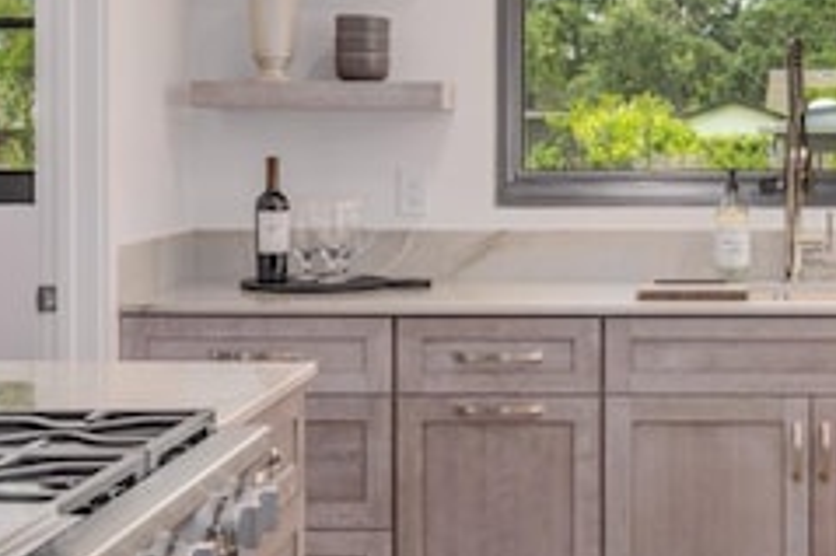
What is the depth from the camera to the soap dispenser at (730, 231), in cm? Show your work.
Opposite edges: (733, 169), (733, 279)
Actual size parallel to the image plane ≈ 27.2 cm
Size in pixels = 279 - 169 = 110 px
Focal length ≈ 1750 px
Depth = focal length · actual size / size in pixels = 1750 · 27.2 / 110 = 432.7 cm
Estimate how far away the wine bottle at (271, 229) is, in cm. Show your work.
Opposite edges: (272, 154), (271, 287)
Actual size parallel to the image plane ≈ 31.4 cm
Size in pixels = √((272 - 271)² + (287 - 154)²) = 133 px
Depth = focal length · actual size / size in pixels = 1750 · 31.4 / 133 = 413.2 cm
